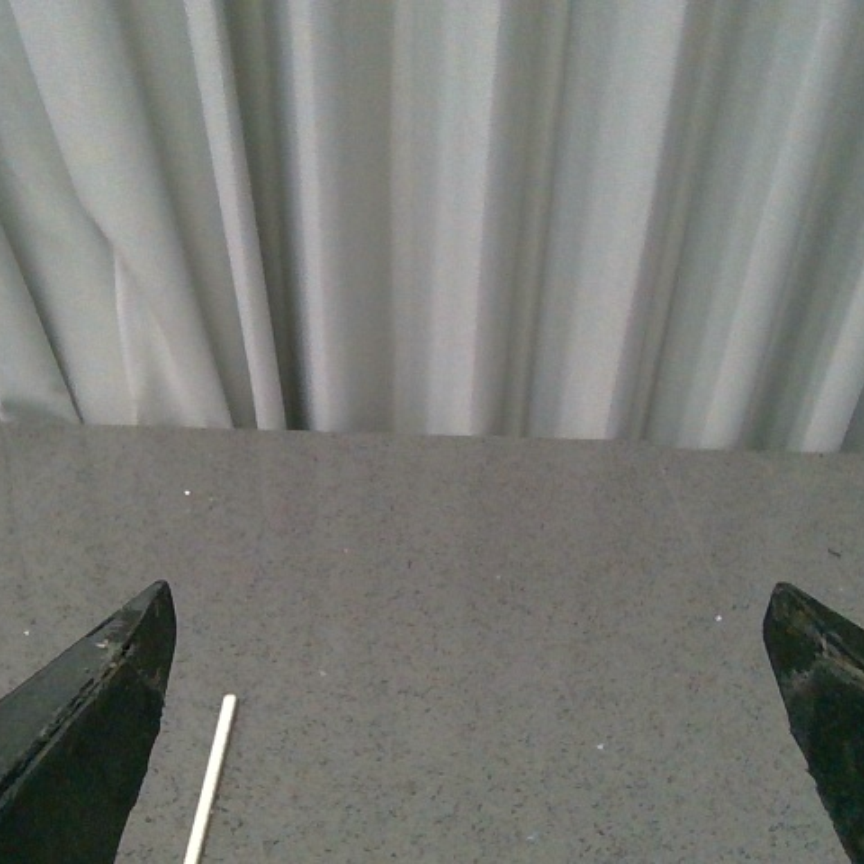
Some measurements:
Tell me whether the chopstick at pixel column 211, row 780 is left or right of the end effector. Left
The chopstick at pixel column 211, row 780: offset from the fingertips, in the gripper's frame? Left: 10.8 centimeters / down: 27.9 centimeters / forward: 16.3 centimeters
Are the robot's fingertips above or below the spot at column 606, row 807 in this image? Above
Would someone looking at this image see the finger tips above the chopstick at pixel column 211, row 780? Yes
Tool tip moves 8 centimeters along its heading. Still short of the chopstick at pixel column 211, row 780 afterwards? Yes
